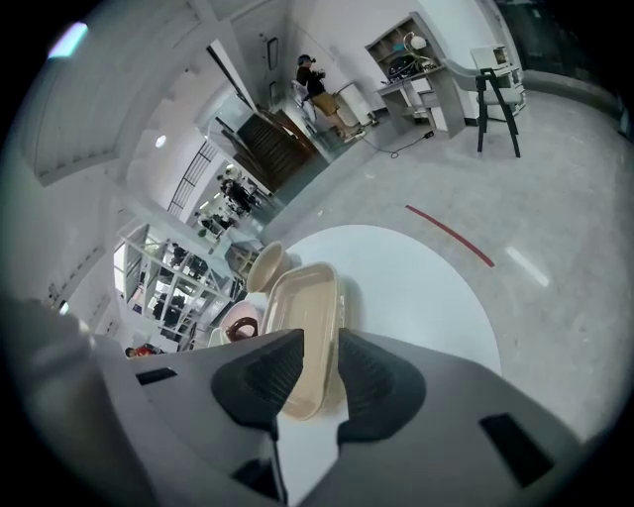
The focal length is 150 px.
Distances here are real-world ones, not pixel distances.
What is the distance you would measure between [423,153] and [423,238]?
1.167 metres

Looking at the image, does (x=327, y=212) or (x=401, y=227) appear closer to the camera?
(x=401, y=227)

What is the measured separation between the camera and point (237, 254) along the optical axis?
7.098 feet

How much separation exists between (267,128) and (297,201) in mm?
5489

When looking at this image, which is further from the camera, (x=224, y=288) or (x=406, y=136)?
(x=224, y=288)

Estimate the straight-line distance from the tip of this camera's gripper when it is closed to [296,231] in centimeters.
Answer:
218.2

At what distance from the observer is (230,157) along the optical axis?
300.1 cm

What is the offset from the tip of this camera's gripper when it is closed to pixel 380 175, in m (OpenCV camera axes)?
(0.718, -0.995, 1.462)

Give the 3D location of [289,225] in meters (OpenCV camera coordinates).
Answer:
(-0.490, -0.504, 2.392)

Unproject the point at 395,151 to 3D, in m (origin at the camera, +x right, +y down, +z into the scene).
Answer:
(1.003, -1.396, 1.633)

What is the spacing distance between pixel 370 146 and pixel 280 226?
1.855 meters

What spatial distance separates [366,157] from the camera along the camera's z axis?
6.414 ft

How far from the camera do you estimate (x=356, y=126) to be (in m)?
2.507

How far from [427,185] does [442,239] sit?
0.587 meters

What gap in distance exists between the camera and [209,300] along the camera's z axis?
3.041 m

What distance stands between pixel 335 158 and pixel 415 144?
1112 millimetres

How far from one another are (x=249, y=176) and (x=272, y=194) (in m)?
0.790

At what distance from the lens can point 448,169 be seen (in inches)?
38.30

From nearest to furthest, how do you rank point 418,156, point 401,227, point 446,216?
point 446,216
point 401,227
point 418,156

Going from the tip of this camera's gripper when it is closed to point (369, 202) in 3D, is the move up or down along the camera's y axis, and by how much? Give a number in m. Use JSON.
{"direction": "up", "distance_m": 0.605}

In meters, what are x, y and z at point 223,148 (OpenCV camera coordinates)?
(-2.457, -2.760, 2.958)

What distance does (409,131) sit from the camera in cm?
169.4

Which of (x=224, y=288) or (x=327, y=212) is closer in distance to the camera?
(x=327, y=212)

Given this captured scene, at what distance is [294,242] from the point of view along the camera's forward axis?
81.82 inches

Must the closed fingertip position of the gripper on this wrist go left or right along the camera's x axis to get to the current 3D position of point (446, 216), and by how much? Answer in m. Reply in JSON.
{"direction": "right", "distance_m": 0.864}

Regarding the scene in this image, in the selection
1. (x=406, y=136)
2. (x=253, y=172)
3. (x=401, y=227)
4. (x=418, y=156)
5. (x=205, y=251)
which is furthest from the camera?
(x=253, y=172)

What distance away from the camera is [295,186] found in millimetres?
2576
